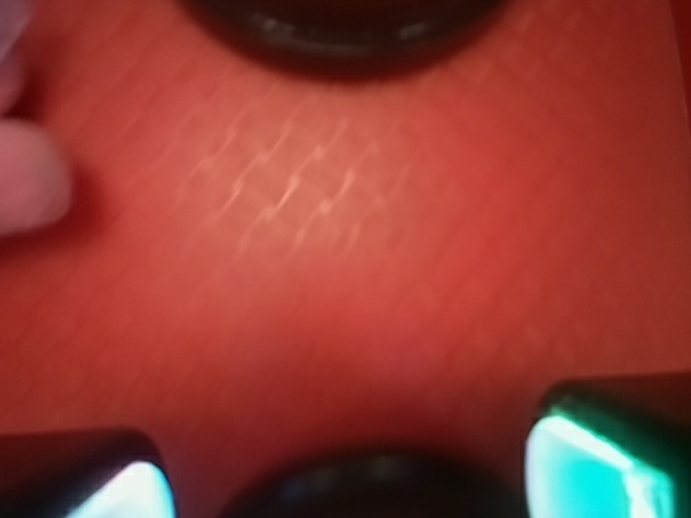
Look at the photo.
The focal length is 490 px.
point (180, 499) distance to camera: 0.10 metres
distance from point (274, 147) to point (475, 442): 0.08 metres
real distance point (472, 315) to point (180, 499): 0.07 metres
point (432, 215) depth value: 0.10 metres
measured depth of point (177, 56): 0.10 metres
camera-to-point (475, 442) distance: 0.10 metres
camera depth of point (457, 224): 0.10 metres
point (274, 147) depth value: 0.10 metres
